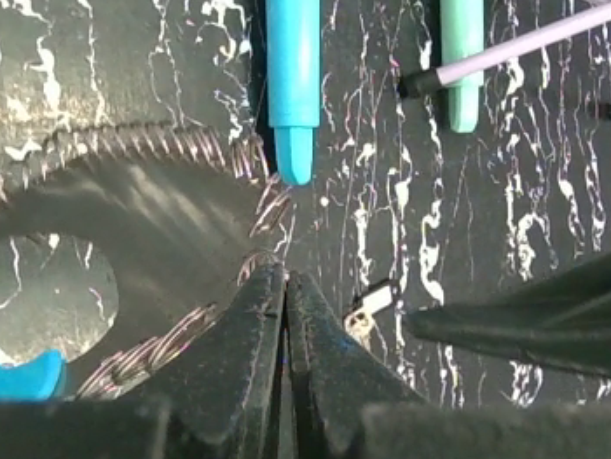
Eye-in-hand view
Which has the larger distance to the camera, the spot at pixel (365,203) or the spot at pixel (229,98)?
The spot at pixel (365,203) is the farther one.
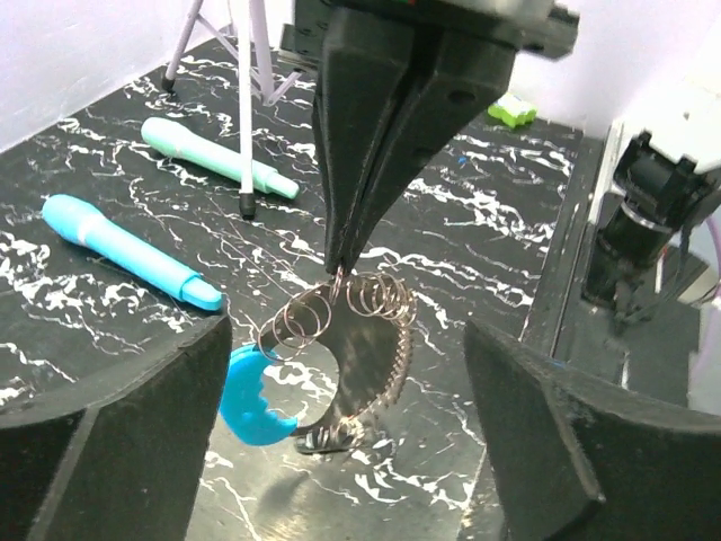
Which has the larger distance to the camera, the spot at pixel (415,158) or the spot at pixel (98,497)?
The spot at pixel (415,158) is the farther one.
